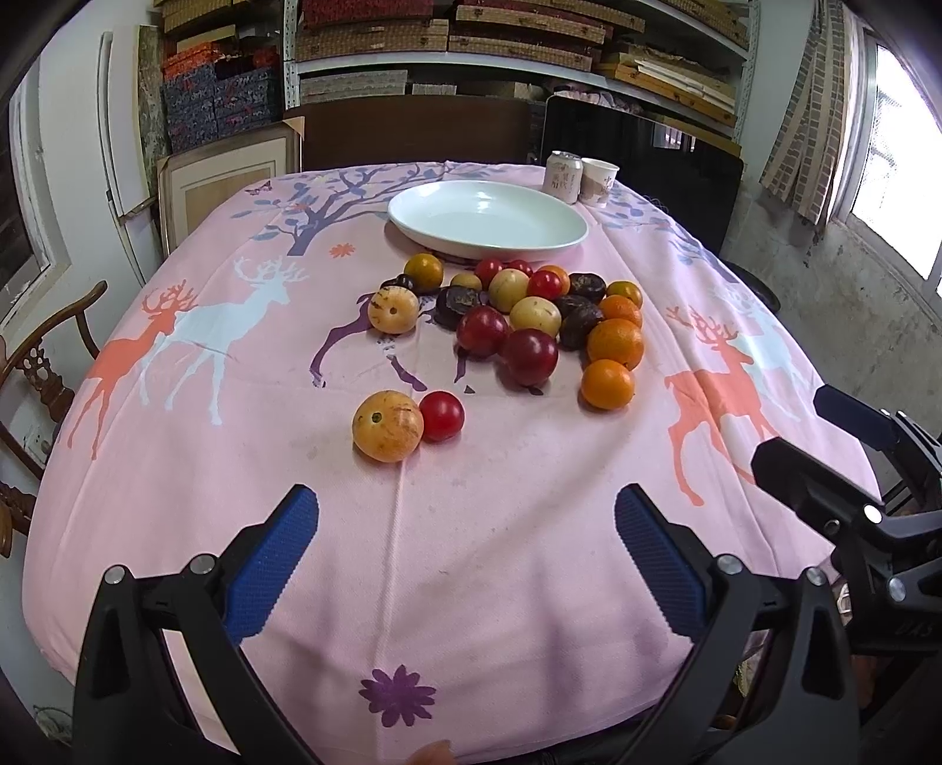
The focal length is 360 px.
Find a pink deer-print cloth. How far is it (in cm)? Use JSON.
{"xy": [465, 596], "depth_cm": 16.2}
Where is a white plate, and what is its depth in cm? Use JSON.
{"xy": [465, 219], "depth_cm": 46.2}
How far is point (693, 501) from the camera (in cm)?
20.3
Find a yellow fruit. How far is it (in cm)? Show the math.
Location: (387, 421)
Edge pixels: (372, 458), (404, 394)
Span in the image = sqrt((404 - 372)^2 + (458 - 394)^2) = 72 px
Actual span ≈ 4.2 cm
Depth = focal length * actual span / span in the image = 360 * 4.2 / 72 = 21.0 cm
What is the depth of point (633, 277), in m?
0.404
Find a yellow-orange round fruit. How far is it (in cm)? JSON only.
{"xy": [606, 386], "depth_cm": 24.2}
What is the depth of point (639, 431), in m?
0.241
